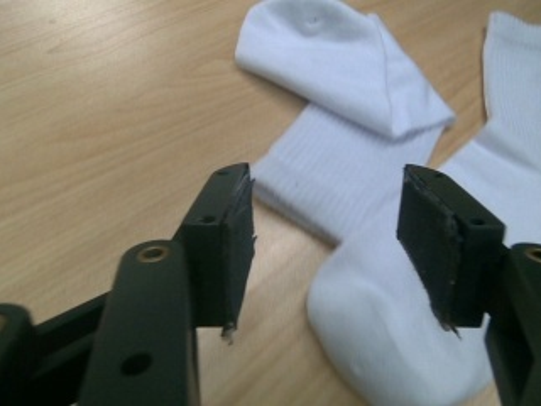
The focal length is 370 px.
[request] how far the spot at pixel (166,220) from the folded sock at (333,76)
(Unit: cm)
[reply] approximately 11.4 cm
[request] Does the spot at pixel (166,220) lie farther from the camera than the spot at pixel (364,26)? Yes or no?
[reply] no
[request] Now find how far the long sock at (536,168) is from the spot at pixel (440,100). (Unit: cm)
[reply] approximately 6.6 cm
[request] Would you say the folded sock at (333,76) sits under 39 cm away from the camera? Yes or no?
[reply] yes
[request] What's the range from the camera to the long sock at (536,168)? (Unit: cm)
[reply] approximately 19.2 cm
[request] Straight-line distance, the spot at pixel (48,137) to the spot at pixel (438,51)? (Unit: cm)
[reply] approximately 22.9 cm
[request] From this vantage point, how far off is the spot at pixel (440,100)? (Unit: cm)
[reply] approximately 19.9 cm
